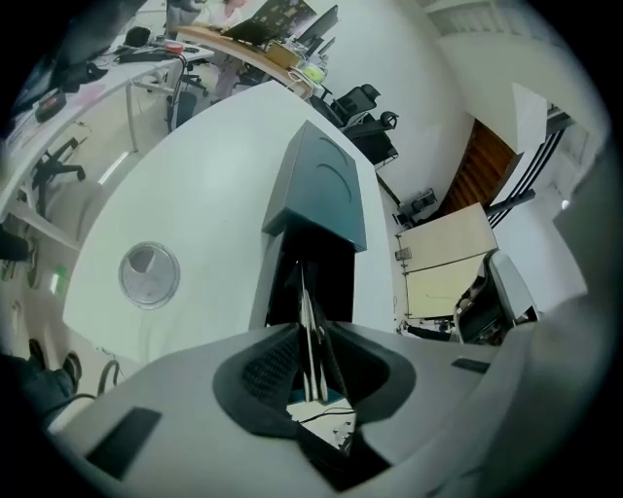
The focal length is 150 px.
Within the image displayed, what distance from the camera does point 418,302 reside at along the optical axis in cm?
264.9

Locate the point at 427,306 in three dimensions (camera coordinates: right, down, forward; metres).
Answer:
(2.350, 1.177, 2.452)

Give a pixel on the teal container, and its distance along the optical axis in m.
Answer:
[320, 190], 0.185 m

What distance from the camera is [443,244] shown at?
2559 millimetres

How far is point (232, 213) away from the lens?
0.163 metres

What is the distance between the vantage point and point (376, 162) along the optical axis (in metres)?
2.812

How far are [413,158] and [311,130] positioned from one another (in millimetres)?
4408

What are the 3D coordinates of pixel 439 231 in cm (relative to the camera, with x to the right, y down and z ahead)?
(281.1, -38.1, 267.2)

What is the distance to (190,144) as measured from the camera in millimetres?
147

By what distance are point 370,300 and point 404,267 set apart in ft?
11.401

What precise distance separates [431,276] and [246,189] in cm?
363.0

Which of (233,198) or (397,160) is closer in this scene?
(233,198)

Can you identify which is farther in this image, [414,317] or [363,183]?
[414,317]

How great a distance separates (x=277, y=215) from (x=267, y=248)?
0.049 metres

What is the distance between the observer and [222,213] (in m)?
0.156

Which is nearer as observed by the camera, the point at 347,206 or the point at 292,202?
the point at 292,202

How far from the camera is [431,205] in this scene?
4355mm

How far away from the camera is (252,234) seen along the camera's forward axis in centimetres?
17.2
